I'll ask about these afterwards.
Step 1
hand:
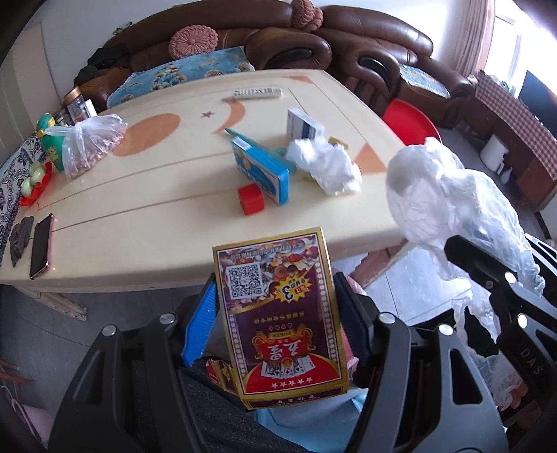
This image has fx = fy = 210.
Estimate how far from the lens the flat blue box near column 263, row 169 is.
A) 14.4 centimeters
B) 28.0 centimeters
B)
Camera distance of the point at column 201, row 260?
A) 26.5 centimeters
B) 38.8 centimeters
A)
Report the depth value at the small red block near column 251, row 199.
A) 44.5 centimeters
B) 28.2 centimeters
B)
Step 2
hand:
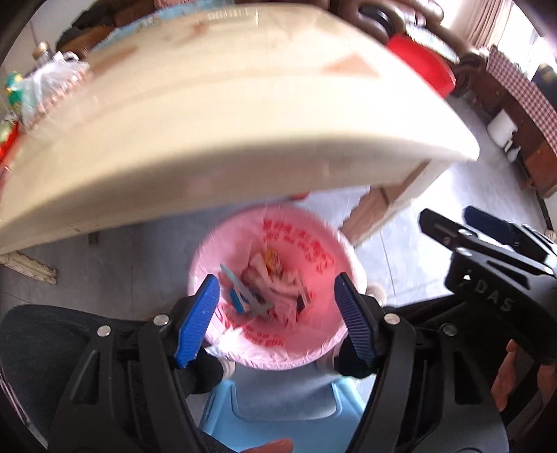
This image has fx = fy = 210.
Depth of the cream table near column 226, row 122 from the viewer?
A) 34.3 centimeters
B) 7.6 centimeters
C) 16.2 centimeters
C)
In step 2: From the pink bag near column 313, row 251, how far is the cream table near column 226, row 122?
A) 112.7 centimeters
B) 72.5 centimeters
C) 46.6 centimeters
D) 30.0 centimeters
D)
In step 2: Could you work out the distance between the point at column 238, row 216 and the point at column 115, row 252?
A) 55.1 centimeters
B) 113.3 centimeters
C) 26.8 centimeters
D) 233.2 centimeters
A)
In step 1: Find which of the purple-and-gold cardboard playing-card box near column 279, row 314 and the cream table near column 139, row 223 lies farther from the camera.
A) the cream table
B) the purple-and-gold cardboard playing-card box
A)
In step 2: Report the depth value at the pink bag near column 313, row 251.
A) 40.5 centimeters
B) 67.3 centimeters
A)
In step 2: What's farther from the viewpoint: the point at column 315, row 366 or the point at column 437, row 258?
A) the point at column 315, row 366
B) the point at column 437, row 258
B)
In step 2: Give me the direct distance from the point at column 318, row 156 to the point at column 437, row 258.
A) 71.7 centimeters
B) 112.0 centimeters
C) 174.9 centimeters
A)
